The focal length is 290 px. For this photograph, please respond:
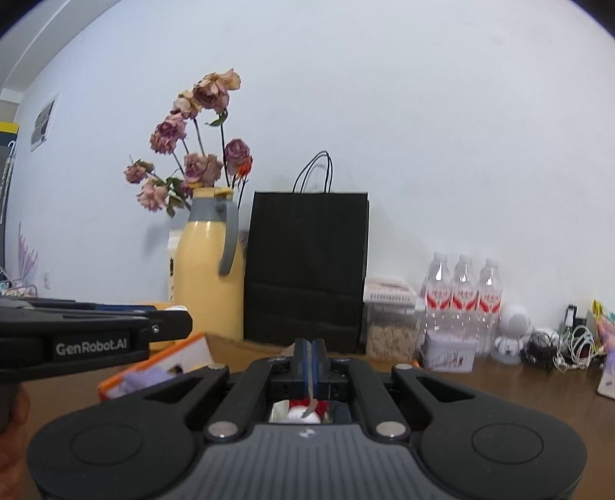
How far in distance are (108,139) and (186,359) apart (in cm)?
103.8

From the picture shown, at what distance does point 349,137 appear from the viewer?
62.4 centimetres

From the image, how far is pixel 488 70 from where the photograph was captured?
49.0 cm

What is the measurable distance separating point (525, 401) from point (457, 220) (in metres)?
0.41

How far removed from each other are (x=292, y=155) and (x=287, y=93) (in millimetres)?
190

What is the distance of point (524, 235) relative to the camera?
53.8 centimetres

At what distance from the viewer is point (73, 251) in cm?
95.9

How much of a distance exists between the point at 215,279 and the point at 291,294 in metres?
0.17

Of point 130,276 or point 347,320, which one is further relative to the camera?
point 130,276

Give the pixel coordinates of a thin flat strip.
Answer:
(309, 408)

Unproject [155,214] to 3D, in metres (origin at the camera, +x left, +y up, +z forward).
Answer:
(0.488, 0.200, 0.801)

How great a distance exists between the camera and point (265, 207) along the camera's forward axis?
1.954 ft

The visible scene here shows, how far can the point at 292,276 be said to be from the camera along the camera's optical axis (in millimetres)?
586

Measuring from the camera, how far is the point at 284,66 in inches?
25.01

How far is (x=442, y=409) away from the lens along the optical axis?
60mm

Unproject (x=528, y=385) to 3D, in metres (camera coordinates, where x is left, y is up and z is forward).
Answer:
(-0.418, -0.206, 0.395)

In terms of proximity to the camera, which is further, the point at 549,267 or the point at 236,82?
the point at 549,267
